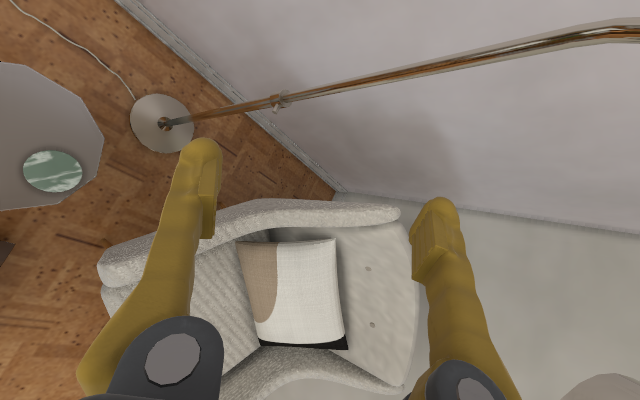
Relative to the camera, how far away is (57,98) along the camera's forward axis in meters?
0.596

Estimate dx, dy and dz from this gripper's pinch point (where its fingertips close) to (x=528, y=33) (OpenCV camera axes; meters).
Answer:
(0.426, -0.337, 0.406)

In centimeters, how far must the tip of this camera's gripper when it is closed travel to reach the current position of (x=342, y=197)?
184.6

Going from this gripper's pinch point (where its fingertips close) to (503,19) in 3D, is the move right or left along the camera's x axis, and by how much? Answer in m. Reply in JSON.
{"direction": "right", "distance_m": 0.371}

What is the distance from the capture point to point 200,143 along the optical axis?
0.111 metres

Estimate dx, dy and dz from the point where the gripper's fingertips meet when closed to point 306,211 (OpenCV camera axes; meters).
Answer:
(-0.044, 0.040, 0.675)

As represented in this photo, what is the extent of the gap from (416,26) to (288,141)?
1.018 m

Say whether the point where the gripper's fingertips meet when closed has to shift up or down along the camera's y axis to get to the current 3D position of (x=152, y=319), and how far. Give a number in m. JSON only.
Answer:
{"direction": "down", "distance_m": 0.030}

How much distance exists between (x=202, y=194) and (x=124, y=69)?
51.09 inches

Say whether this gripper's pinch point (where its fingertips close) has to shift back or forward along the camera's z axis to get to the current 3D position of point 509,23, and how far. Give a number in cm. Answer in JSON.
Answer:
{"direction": "forward", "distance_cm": 40.4}

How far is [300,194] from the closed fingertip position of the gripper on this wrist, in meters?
1.645

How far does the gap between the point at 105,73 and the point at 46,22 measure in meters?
0.192

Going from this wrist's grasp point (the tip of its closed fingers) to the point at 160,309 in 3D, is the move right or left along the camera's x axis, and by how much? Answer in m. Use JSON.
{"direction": "left", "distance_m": 0.037}

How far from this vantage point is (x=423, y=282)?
0.371ft

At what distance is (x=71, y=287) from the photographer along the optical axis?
1.015 metres

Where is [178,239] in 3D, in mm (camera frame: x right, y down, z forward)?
(-40, 11, 75)

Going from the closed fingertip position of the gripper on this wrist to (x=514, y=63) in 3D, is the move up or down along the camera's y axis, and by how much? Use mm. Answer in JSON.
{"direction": "up", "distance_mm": 310}

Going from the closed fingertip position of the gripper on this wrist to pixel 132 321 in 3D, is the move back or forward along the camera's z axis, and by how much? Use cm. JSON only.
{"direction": "back", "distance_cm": 8.1}

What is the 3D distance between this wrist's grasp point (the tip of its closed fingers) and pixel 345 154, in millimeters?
1310

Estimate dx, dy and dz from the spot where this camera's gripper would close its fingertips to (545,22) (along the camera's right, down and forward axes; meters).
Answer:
(0.436, -0.340, 0.377)
